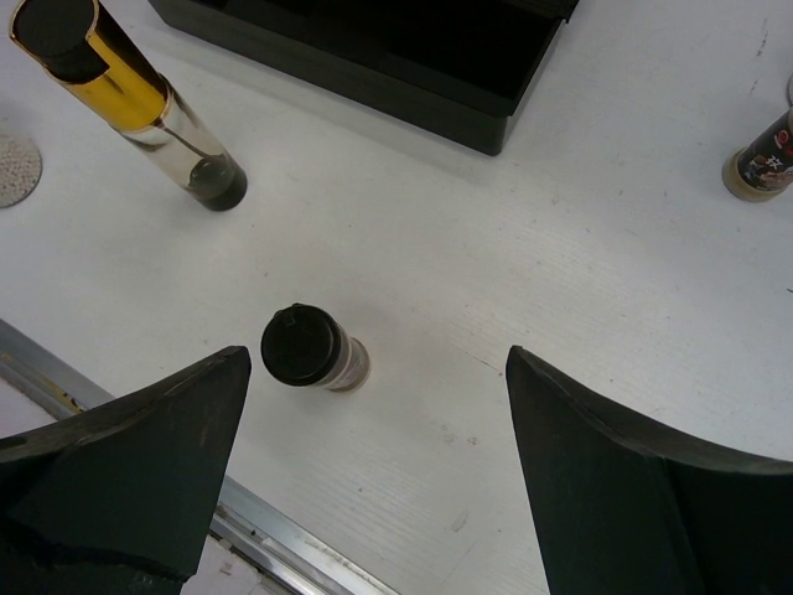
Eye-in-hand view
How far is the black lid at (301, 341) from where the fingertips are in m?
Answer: 0.100 m
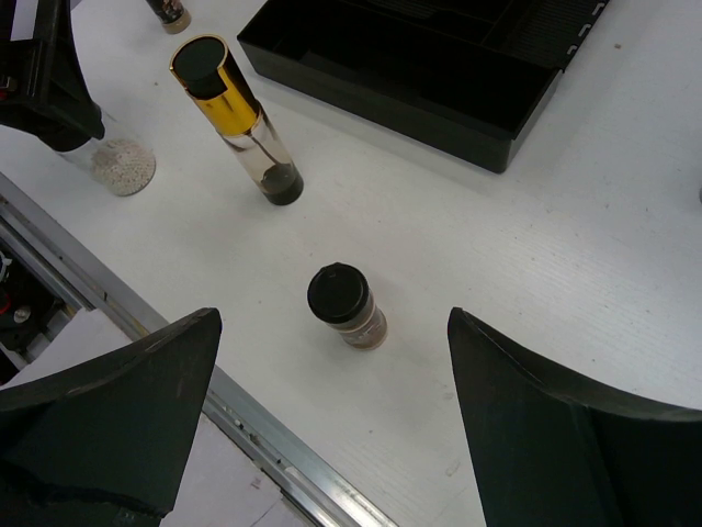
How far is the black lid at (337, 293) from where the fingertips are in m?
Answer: 0.130 m
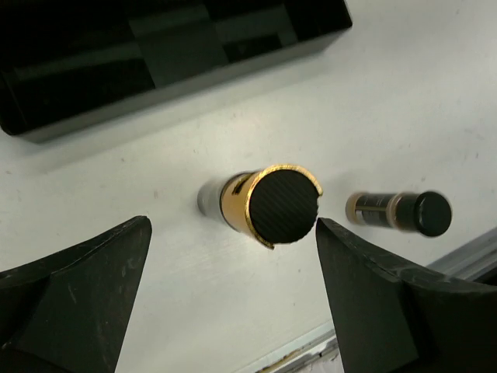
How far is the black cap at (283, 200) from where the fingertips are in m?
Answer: 0.028 m
